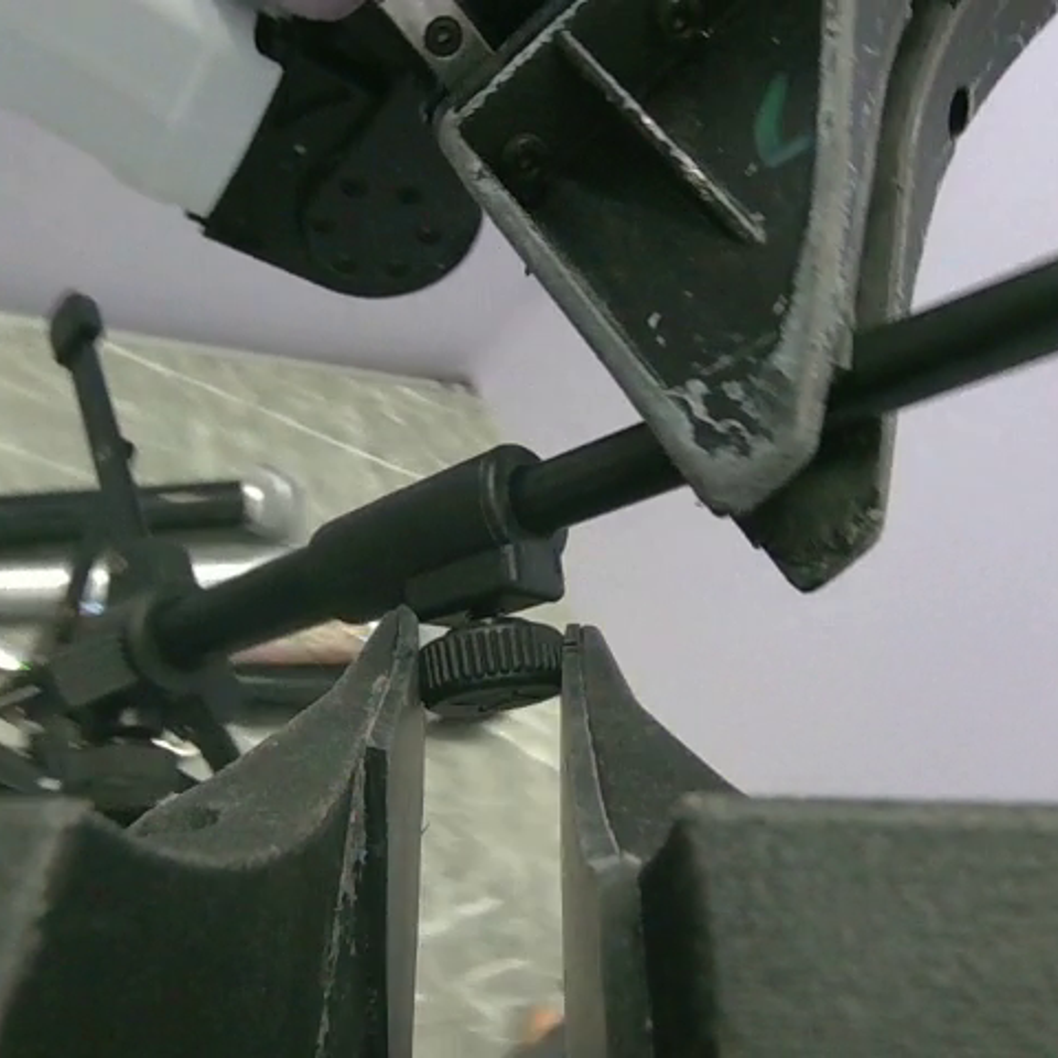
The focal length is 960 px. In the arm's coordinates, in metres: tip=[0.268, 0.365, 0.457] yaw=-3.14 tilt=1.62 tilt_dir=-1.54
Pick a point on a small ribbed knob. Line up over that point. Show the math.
Small ribbed knob: pixel (492, 668)
Spot straight below the gripper: (498, 644)
Error right in the picture: about -0.011 m
Error up in the picture: about -0.020 m
Picture right, in the arm's axes = (cos(yaw), sin(yaw)) = (cos(-3.14), sin(-3.14)) = (-1.000, -0.002)
Picture up, in the arm's axes = (-sin(yaw), cos(yaw)) = (0.002, -1.000)
Move = error right * picture right + error up * picture up = -0.011 * (-1.000, -0.002) + (-0.020) * (0.002, -1.000) = (0.011, 0.020) m
Goal = tip + move = (0.268, 0.365) + (0.011, 0.020) = (0.279, 0.385) m
Distance to move = sqrt(0.011^2 + 0.020^2) = 0.023 m
Already lined up (within 0.02 m)? 0.023 >= 0.02, so no
